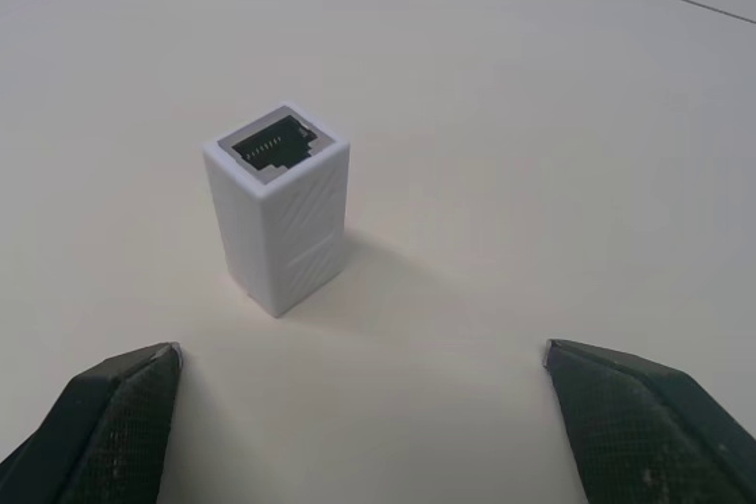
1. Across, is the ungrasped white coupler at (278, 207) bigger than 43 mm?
no
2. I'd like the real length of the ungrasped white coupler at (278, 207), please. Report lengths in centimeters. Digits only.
4
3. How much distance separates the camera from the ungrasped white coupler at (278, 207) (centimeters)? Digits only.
9
